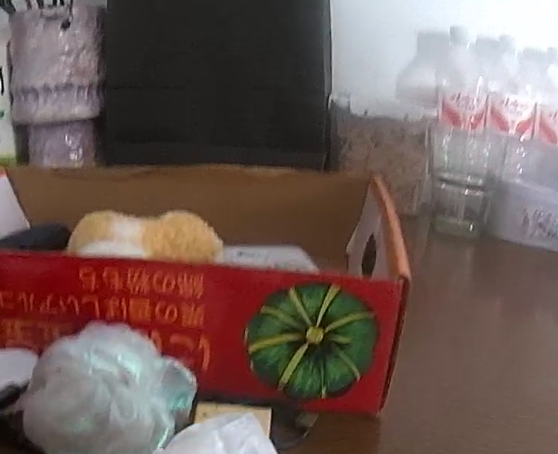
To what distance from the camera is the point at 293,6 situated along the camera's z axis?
1.951 ft

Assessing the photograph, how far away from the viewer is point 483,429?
26.1 cm

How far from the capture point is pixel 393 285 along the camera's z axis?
9.54 inches

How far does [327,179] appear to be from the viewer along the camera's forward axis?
0.463 metres

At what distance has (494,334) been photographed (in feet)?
1.203

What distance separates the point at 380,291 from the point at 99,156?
56.1 centimetres

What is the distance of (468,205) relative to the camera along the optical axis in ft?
1.945

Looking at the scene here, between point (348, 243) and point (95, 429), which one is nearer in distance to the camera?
point (95, 429)

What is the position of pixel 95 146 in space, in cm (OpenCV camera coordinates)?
(-23.0, -11.1, 70.9)

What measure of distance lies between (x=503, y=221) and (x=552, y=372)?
0.302 metres

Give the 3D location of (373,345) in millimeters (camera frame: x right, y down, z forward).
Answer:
(43, 51, 251)

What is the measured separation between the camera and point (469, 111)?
2.123ft

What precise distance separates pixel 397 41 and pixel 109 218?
1.616 feet

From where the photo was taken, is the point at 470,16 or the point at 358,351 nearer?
the point at 358,351

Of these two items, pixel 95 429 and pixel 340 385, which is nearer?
pixel 95 429

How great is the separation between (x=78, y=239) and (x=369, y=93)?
1.589ft

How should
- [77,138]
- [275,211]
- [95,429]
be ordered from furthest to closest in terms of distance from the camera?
1. [77,138]
2. [275,211]
3. [95,429]

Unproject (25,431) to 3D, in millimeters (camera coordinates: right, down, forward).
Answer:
(-103, 81, 205)

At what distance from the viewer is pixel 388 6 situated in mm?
685

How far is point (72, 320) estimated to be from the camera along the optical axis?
10.35 inches

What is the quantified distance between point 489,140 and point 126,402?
0.571 metres

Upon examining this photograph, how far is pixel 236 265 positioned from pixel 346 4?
55.2 cm

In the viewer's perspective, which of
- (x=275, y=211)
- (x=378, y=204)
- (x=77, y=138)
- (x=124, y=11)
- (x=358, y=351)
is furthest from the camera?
(x=77, y=138)
